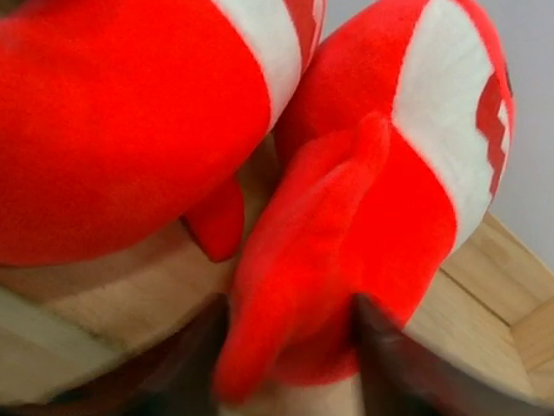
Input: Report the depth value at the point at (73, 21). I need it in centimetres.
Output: Around 11.1 cm.
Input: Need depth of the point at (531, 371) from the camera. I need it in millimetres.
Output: Around 322 mm.
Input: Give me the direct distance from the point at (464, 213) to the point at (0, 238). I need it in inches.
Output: Around 5.9 in.
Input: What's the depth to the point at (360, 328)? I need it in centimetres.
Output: Around 12.9 cm.
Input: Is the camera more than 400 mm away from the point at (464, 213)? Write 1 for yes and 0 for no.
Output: 0
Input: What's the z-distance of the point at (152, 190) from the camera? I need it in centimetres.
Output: Around 12.5 cm.
